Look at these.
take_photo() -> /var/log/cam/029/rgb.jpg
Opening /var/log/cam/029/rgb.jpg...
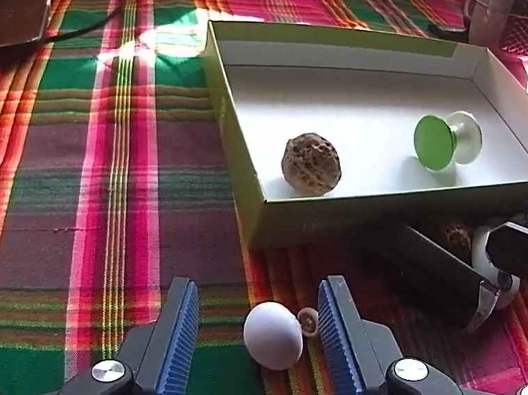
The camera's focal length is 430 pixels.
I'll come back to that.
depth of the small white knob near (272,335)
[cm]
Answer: 14.2 centimetres
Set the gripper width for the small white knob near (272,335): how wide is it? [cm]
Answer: 2.2 centimetres
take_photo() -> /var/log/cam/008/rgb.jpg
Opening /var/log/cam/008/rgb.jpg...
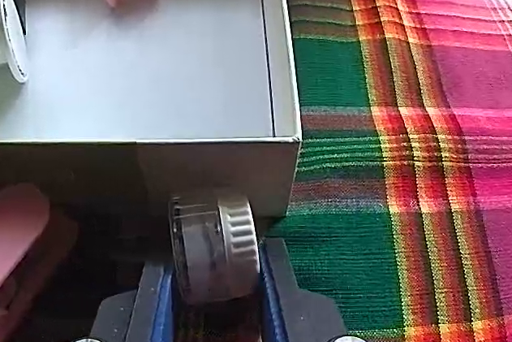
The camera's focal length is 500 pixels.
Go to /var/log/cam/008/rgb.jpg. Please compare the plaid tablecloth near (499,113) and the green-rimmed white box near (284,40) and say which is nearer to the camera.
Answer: The green-rimmed white box
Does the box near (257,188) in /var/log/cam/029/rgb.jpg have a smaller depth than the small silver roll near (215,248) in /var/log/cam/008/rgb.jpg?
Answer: No
